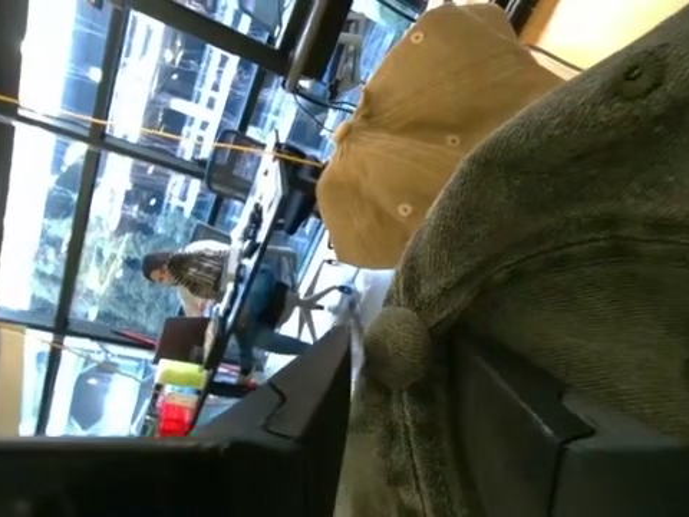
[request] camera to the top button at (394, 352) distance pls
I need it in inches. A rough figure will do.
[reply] 4 inches
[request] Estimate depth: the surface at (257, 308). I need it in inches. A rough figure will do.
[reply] 106 inches
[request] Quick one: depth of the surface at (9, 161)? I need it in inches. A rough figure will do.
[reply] 116 inches
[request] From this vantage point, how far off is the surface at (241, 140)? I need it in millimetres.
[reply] 3134 millimetres
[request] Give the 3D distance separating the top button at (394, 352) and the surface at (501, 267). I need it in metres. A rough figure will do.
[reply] 0.03 metres
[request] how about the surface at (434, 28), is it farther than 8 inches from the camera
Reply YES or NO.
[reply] YES
